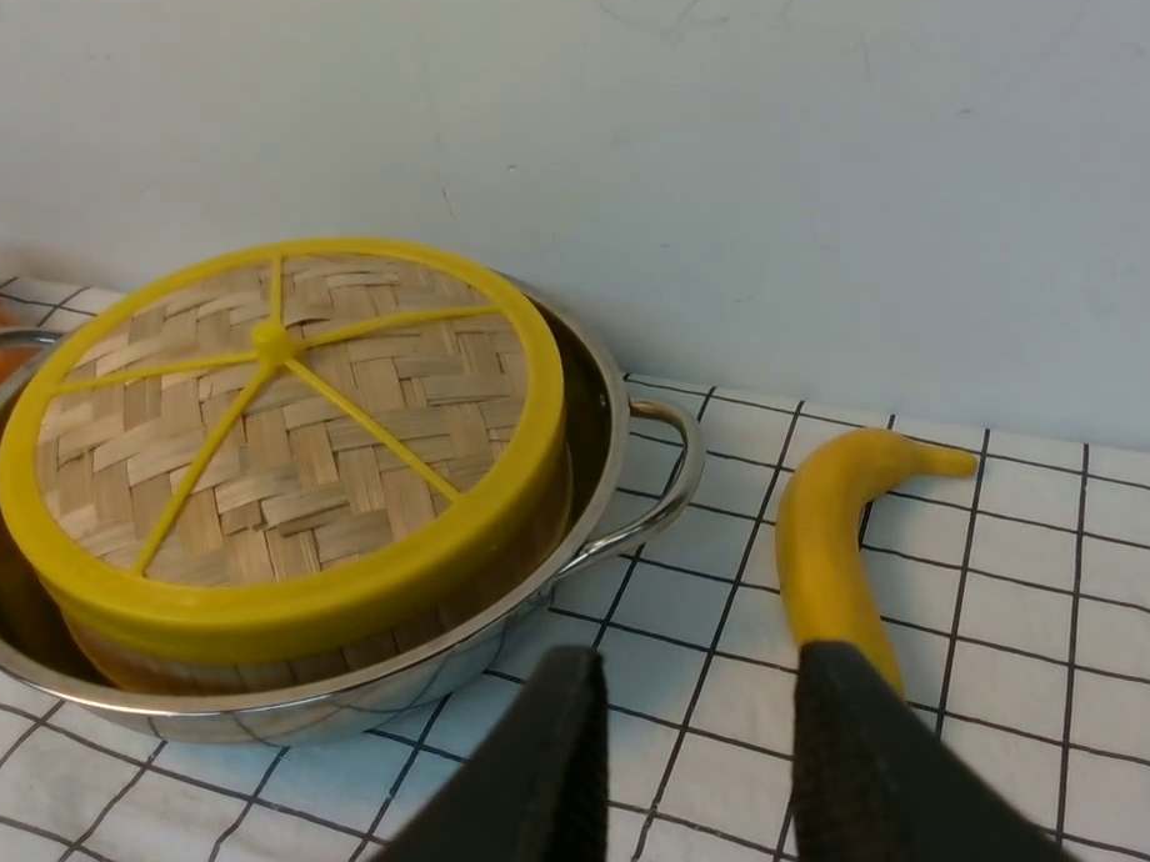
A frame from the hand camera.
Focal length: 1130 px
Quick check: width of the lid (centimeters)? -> 21.2
